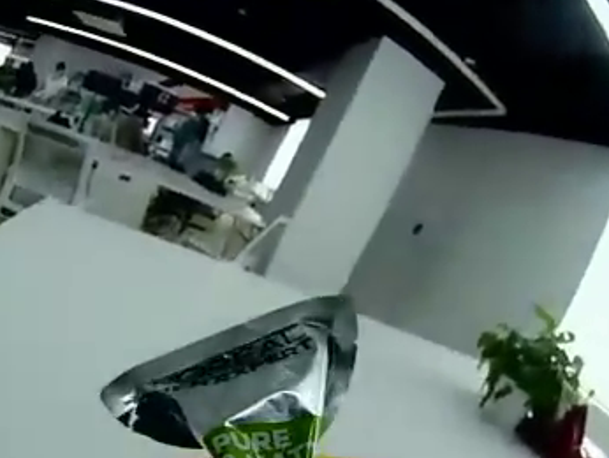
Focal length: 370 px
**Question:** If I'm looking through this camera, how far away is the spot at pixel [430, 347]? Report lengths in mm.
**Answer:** Approx. 1378 mm.

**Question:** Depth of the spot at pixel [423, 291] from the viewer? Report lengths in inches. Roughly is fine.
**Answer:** Approx. 124 in.

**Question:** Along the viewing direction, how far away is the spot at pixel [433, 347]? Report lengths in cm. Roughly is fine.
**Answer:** Approx. 142 cm.

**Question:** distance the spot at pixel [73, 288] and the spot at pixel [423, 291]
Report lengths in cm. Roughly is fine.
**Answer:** Approx. 303 cm.

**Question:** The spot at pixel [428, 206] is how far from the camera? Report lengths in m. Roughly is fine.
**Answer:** Approx. 3.52 m.

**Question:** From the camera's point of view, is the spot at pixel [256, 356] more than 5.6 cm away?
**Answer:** Yes.

